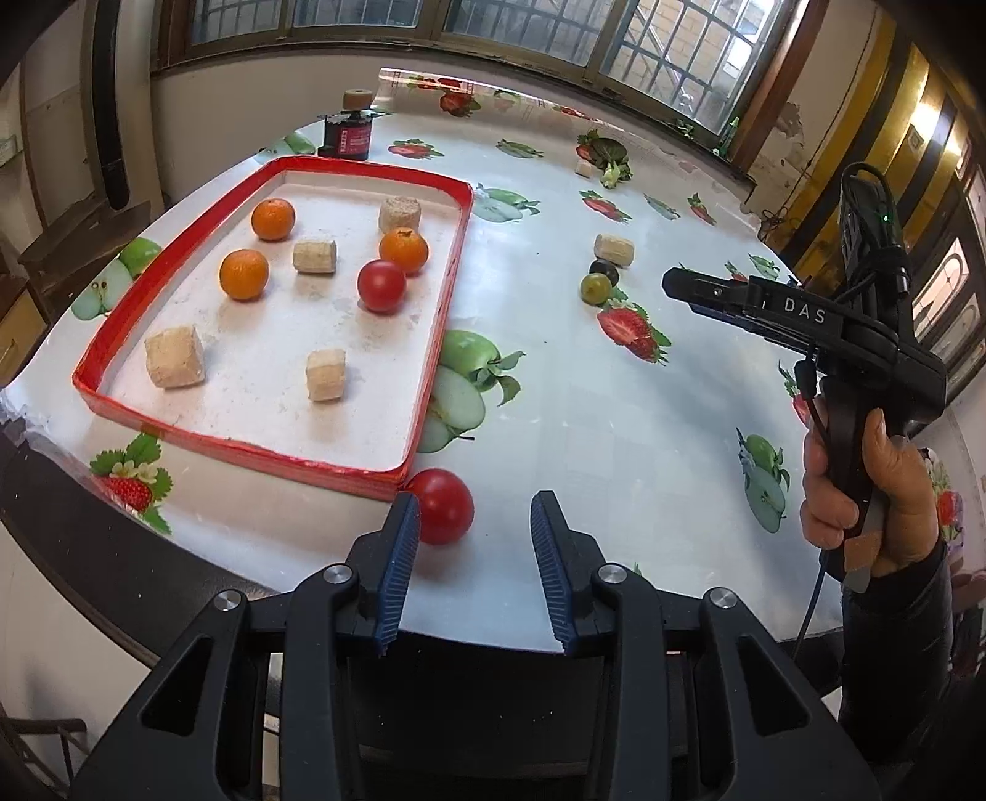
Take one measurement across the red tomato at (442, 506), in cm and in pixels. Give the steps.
Physical size: about 3.2 cm
Opposite edges: (430, 468), (453, 541)
Size in the image = sqrt((453 - 430)^2 + (541 - 468)^2) = 77 px
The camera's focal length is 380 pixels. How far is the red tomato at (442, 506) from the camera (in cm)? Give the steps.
Depth = focal length * physical size / size in the image = 380 * 3.2 / 77 = 15.8 cm
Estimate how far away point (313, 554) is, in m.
0.144
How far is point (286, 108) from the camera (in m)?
1.067
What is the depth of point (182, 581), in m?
0.096
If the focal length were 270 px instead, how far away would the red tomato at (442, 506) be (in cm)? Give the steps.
Depth = focal length * physical size / size in the image = 270 * 3.2 / 77 = 11.2 cm
